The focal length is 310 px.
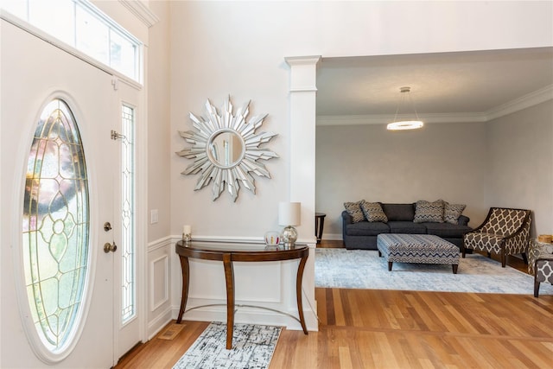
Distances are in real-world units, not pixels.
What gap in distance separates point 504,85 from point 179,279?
5683mm

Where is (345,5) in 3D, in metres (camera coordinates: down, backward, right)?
(-1.65, -2.90, 0.63)

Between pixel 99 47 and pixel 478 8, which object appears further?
pixel 478 8

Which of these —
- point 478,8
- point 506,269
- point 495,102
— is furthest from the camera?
point 495,102

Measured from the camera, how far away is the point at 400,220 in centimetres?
709

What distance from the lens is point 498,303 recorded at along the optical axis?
3.60 m

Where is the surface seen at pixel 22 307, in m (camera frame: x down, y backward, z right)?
(0.62, -1.58, -1.27)

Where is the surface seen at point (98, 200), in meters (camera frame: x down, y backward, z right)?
(0.11, -2.14, -1.22)

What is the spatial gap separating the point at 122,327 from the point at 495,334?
3.21 meters

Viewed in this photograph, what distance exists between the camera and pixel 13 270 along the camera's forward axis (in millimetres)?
1527

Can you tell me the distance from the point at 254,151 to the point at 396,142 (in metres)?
5.49

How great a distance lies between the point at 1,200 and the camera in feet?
4.85

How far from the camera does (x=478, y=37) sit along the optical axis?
2775mm

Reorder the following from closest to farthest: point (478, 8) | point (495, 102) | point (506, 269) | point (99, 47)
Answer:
point (99, 47), point (478, 8), point (506, 269), point (495, 102)

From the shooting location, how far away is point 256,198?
305 cm

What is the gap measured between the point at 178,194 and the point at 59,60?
1572 mm

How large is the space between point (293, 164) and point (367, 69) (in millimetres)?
2271

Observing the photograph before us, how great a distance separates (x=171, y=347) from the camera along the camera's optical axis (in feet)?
8.43

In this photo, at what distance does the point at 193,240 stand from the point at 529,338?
125 inches

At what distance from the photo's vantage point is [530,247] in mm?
5062

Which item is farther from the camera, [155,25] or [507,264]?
[507,264]

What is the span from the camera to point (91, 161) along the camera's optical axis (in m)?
2.07

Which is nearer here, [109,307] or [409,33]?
[109,307]
